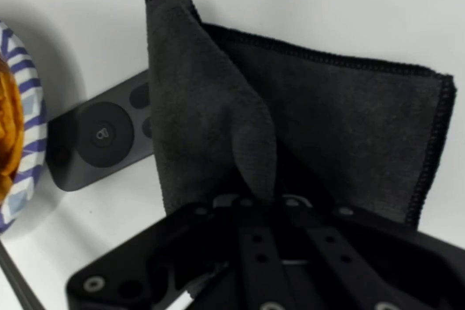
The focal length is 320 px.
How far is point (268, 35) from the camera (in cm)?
17.9
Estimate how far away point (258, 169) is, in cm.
14.4
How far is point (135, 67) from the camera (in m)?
0.19
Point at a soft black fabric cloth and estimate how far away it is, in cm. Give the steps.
Pixel: (323, 120)
Opposite edges: (151, 101), (449, 119)
Apparent size = √((449 − 151)² + (119 − 101)²) = 299 px
True size ≈ 15.0 cm
Depth = focal length × true size / apparent size = 320 × 15.0 / 299 = 16.1 cm
